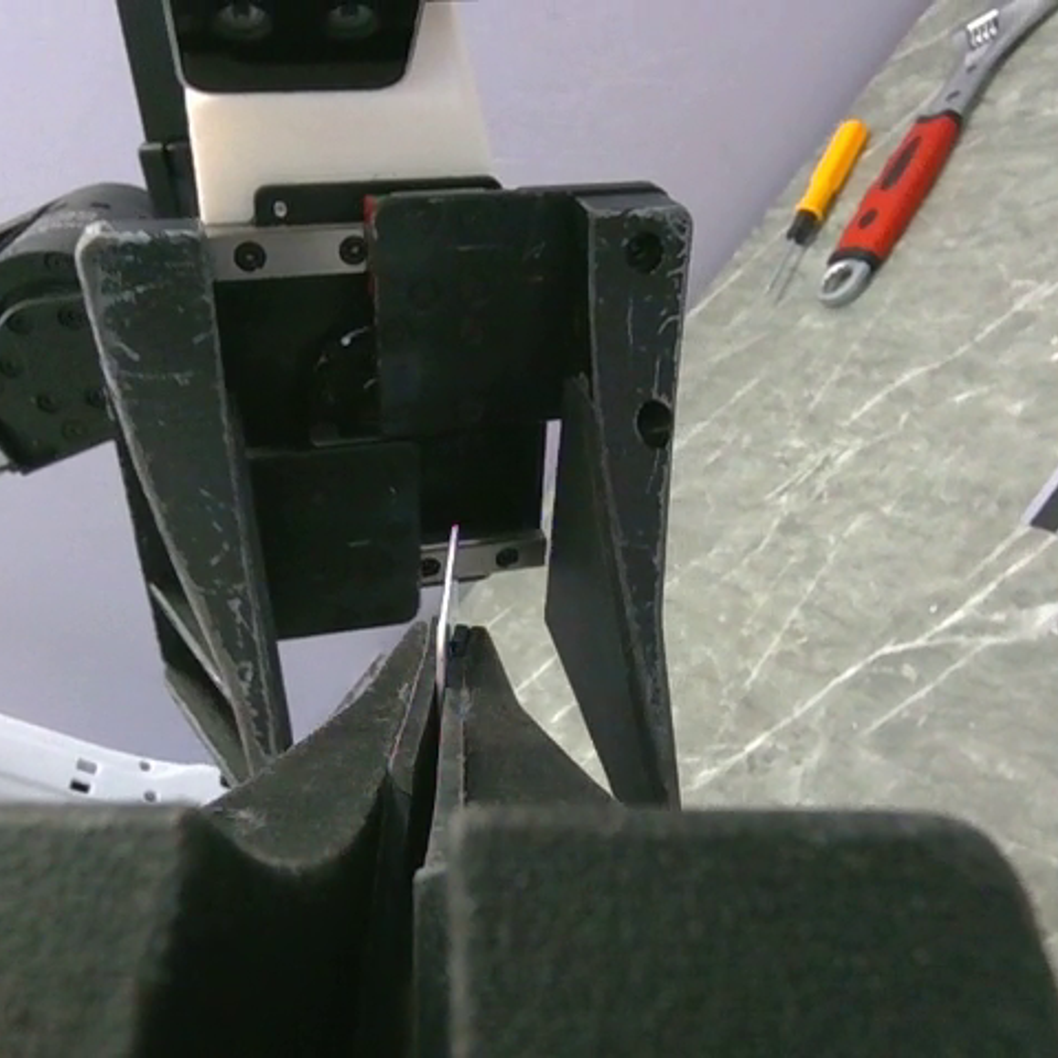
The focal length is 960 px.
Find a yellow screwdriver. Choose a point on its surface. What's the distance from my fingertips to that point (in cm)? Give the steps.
Where the fingertips would meet: pixel (449, 645), depth ≈ 14.9 cm
Yellow screwdriver: pixel (849, 137), depth ≈ 62.9 cm
Ahead = object depth − fingertip depth = 62.9 − 14.9 = 48.0 cm
Right of the fingertips ≈ 24.6 cm
Down from the fingertips ≈ -27.4 cm
Distance = √(ahead² + right² + down²) = √(48.0² + 24.6² + (-27.4)²) = 60.5 cm
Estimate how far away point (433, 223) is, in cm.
17.6
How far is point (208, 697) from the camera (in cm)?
19.7
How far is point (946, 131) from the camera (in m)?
0.554
